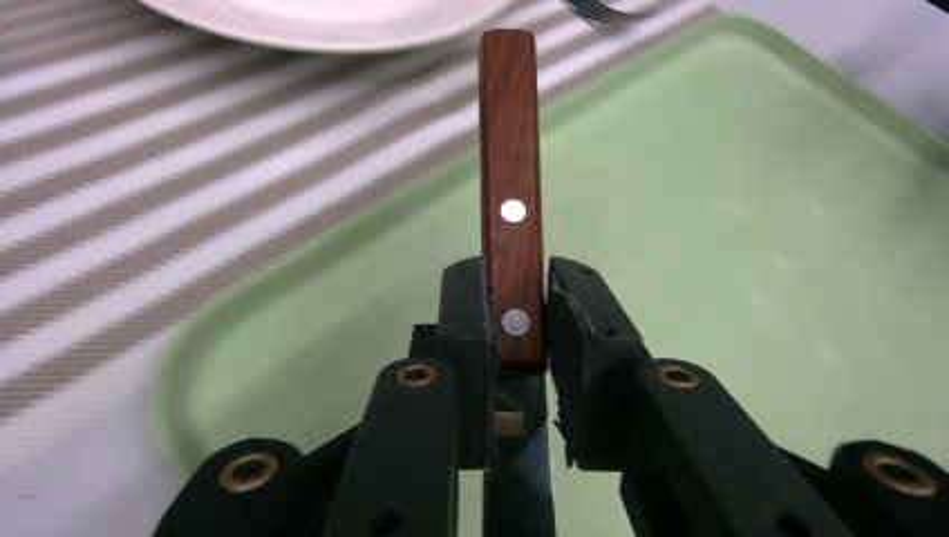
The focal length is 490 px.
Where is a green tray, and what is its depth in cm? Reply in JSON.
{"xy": [746, 189], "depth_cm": 23.9}
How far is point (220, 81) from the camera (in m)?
0.214
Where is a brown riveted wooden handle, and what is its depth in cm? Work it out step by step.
Position in the image: (511, 240)
Edge pixels: (481, 202), (539, 200)
Size in pixels = √((539 - 481)² + (202 - 200)²) = 58 px
True size ≈ 1.2 cm
Depth = focal length × true size / size in pixels = 490 × 1.2 / 58 = 10.1 cm
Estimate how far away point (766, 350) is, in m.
0.194
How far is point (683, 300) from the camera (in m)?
0.199
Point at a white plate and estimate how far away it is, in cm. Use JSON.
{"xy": [301, 25], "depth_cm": 20.3}
